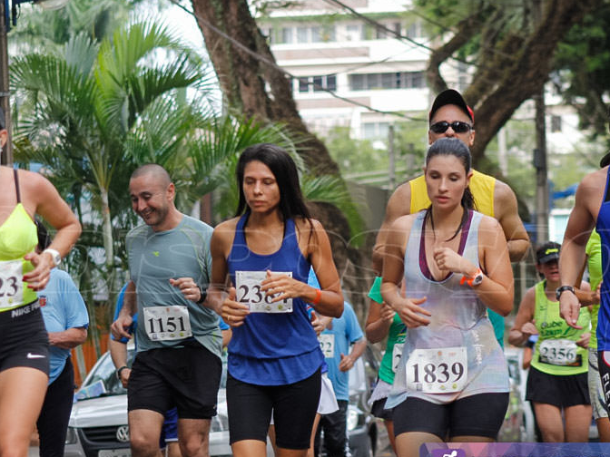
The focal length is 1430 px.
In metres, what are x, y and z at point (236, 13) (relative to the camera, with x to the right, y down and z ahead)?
(-0.99, -3.10, 20.70)

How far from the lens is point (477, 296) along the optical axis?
5.85 m

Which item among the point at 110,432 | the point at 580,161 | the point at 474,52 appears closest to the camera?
the point at 110,432

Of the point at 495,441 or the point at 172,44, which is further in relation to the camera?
the point at 172,44

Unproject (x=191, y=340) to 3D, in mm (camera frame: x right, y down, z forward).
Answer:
(-621, 616, 7859)

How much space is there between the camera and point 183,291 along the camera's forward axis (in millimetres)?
7329

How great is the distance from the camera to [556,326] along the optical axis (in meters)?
10.0

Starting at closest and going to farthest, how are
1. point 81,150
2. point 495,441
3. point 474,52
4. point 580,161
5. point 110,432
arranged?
point 495,441, point 110,432, point 81,150, point 474,52, point 580,161

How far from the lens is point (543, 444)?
684 centimetres

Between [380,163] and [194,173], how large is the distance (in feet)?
142

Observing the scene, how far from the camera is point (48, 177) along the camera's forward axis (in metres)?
16.6

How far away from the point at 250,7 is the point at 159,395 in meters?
14.0

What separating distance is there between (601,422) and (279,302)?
1.89m

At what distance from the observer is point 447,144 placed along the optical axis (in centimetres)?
605

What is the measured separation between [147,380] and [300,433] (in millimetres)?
1494

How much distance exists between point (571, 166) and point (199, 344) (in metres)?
58.9

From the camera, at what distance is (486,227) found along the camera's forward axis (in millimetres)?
6000

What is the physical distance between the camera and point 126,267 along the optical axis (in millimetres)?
16444

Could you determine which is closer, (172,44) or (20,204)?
(20,204)

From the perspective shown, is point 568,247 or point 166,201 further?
point 166,201

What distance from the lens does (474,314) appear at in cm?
588

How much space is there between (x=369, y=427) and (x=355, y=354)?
2.96 m

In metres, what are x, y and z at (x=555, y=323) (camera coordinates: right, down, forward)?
(1.75, 0.66, 10.04)
